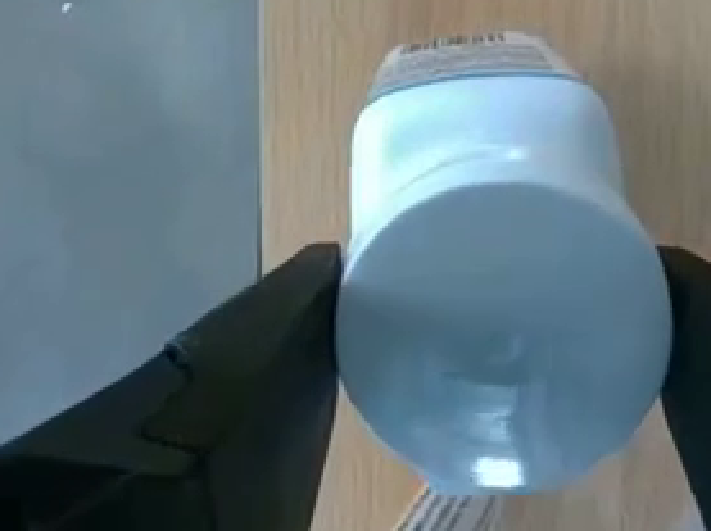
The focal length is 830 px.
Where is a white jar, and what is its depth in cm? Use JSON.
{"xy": [506, 319], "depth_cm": 9.1}
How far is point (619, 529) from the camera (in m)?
0.172
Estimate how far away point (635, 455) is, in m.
0.171
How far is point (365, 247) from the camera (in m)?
0.091
